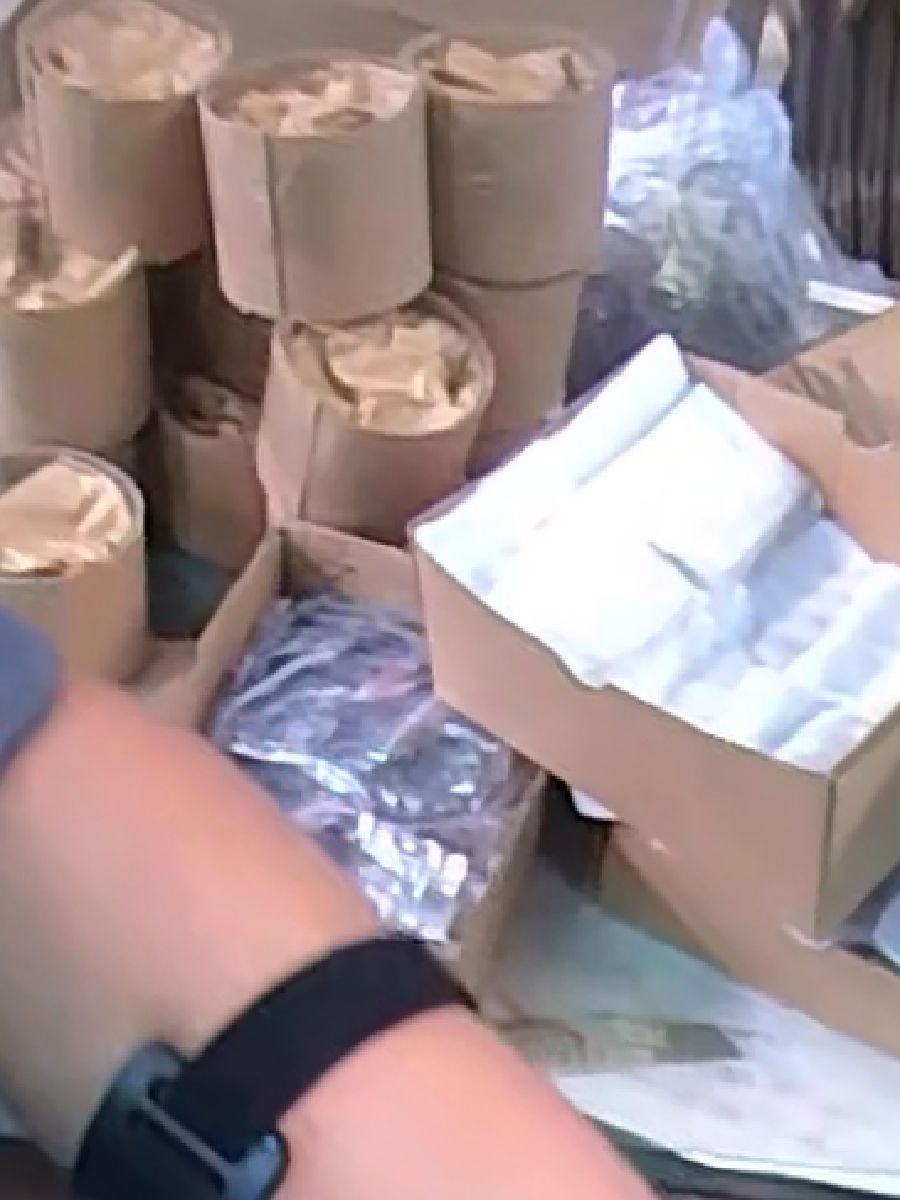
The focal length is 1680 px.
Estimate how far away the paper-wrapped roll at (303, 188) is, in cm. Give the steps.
Opposite edges: (318, 52), (318, 325)
True size ≈ 11.8 cm
Size in the image = 325 - 52 = 273 px
Distance = focal length * true size / size in the image = 1680 * 11.8 / 273 = 72.6 cm
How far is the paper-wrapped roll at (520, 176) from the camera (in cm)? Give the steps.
Opposite edges: (507, 35), (507, 287)
True size ≈ 11.5 cm
Size in the image = 287 - 35 = 252 px
Distance = focal length * true size / size in the image = 1680 * 11.5 / 252 = 76.7 cm
